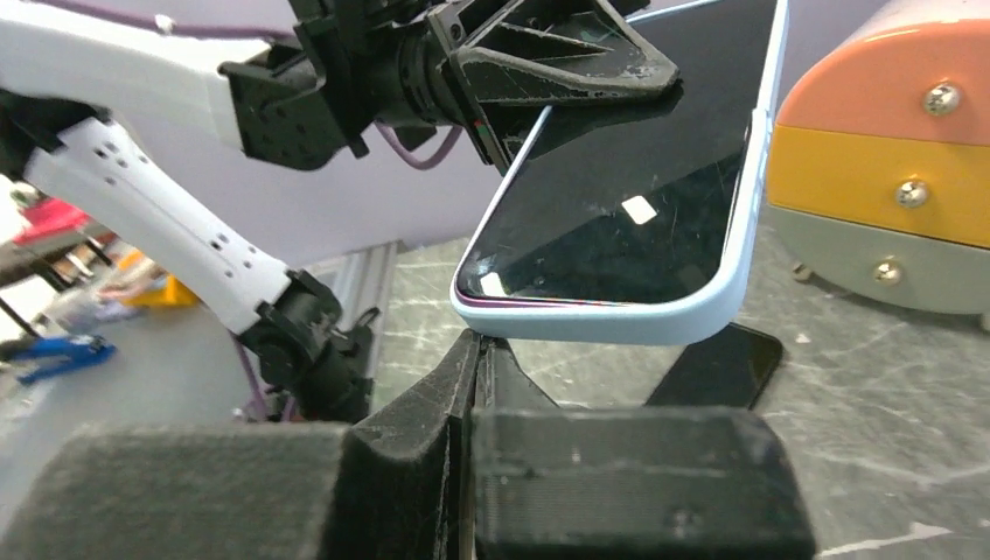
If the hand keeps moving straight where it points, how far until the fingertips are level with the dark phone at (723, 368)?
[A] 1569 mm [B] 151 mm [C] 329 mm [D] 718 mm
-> B
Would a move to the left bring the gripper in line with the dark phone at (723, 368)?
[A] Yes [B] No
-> B
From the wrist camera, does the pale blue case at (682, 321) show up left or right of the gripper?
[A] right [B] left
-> A
